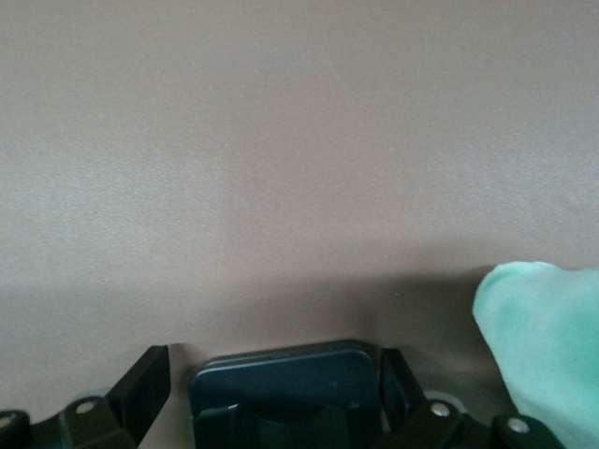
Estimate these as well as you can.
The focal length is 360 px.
Query: Distance of the point at (282,383) from the lens? A rough figure will do. Reply in plain English.
Result: The z-distance from the camera to the point at (282,383) is 6 inches.
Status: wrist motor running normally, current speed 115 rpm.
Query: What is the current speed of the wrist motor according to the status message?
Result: The current speed of the wrist motor is 115 rpm.
Query: If you measured straight from the spot at (213,321) to the spot at (186,116) with a ruler, what would you get? A rough figure will do. Reply in plain English.
Result: Straight-line distance, the spot at (213,321) to the spot at (186,116): 3 inches.
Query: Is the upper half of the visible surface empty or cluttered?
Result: Empty
Query: Calculate the distance from the point at (282,383) to the point at (543,338). A rough figure will do. Reply in plain English.
Result: From the point at (282,383) to the point at (543,338) it is 4 inches.
Query: please estimate depth for the point at (543,338)
A rough figure will do. Reply in plain English.
Result: The scene depth at the point at (543,338) is 4 inches.
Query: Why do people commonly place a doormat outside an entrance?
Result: People place a doormat there so that visitors can wipe dirt from their shoes before entering.
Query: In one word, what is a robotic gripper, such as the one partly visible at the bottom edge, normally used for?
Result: Grasping
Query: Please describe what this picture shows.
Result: The picture shows a plain greyish-beige surface with black mechanical parts along the bottom edge and a soft-looking mint-green object at the lower right.
